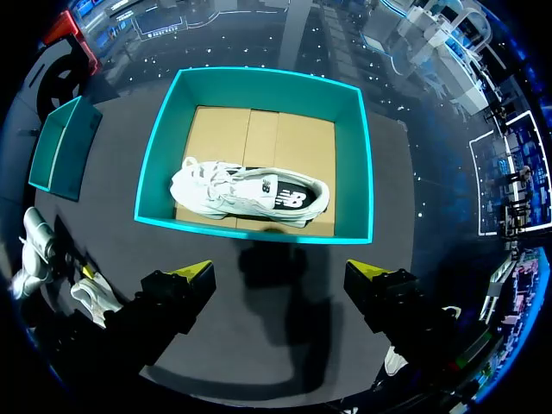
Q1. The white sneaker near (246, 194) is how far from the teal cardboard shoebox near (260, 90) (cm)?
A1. 22.8 centimetres

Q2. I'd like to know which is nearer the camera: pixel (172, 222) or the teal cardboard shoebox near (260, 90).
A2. Pixel (172, 222)

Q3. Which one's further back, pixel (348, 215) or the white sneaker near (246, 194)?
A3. Pixel (348, 215)

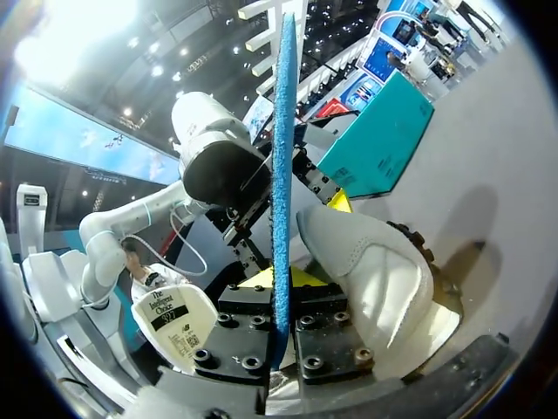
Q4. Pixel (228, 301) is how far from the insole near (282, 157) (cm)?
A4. 6.7 centimetres

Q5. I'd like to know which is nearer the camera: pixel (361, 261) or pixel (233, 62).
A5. Pixel (361, 261)

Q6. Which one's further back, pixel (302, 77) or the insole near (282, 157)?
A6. Pixel (302, 77)

